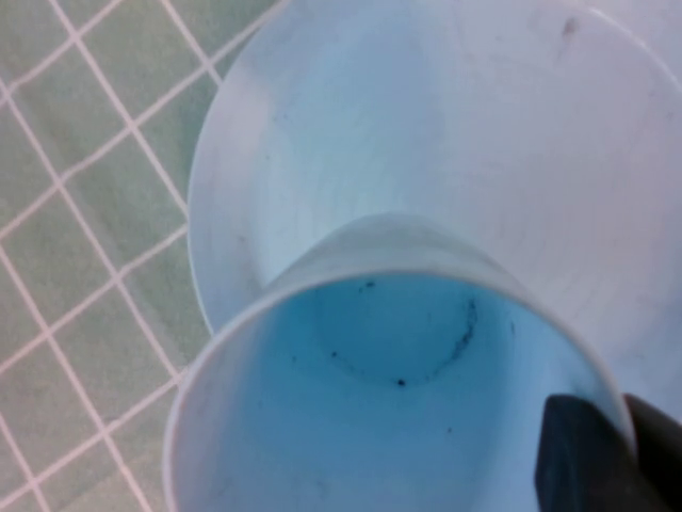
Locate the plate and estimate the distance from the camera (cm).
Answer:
(426,117), 23.8 cm

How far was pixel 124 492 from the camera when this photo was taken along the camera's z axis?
0.27 meters

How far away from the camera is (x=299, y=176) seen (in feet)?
0.81

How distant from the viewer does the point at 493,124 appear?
233 millimetres

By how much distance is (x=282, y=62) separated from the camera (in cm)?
24.7

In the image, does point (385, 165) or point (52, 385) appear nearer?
point (385, 165)

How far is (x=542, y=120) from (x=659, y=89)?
38 millimetres

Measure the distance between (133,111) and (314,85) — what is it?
8.3 centimetres

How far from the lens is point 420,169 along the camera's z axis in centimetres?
23.8

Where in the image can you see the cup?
(352, 405)

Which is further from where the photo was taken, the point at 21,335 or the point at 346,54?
the point at 21,335

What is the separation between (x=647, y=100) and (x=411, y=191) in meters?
0.08

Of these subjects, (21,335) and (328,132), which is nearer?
(328,132)

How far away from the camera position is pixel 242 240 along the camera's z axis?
249mm

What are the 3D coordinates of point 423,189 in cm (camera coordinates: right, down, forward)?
(3.4, -2.7, 23.8)

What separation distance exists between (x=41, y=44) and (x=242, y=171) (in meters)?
0.12

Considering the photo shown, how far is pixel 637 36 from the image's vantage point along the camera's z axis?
0.22 metres

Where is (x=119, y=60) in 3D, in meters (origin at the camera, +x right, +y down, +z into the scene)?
(-0.091, -0.087, 0.277)

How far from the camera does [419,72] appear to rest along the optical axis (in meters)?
0.24
